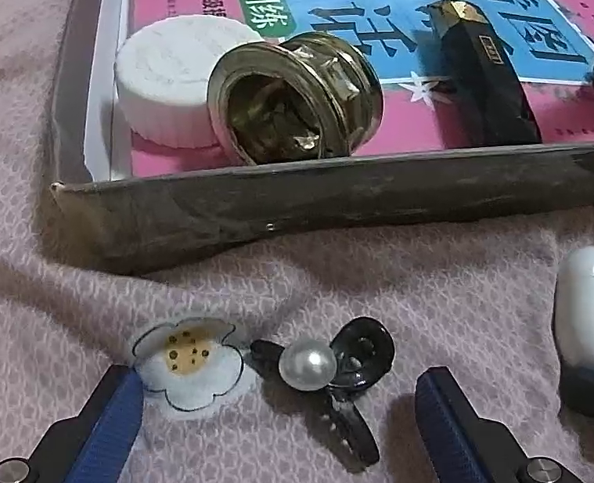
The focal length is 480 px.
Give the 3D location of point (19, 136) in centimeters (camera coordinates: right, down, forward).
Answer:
(-9.4, -3.6, 14.3)

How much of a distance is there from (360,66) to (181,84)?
0.168 ft

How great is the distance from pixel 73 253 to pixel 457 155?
9.9 centimetres

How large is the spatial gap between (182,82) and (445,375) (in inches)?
4.22

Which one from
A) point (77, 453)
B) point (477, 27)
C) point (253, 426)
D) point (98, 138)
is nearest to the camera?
point (77, 453)

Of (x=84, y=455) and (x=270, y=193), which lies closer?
(x=84, y=455)

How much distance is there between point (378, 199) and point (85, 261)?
0.251 ft

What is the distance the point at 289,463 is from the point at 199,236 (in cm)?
5.9

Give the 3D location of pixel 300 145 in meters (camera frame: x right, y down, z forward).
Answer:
(0.001, -0.024, 0.121)

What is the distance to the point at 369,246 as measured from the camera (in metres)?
0.130

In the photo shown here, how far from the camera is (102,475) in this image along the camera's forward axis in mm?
83

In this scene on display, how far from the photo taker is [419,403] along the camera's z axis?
0.371 feet

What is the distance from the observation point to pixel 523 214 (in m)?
0.147

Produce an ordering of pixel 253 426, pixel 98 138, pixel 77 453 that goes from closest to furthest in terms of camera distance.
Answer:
pixel 77 453 → pixel 253 426 → pixel 98 138

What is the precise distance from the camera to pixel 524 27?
20.7cm

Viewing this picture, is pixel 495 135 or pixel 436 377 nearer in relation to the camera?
pixel 436 377

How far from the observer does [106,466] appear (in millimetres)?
85

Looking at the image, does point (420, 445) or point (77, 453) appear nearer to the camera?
point (77, 453)

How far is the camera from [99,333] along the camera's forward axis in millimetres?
111

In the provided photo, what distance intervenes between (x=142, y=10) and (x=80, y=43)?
57 mm

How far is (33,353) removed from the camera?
0.344 feet

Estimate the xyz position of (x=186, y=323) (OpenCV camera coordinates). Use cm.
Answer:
(-2.7, 2.0, 11.7)

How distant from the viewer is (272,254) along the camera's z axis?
0.126 metres
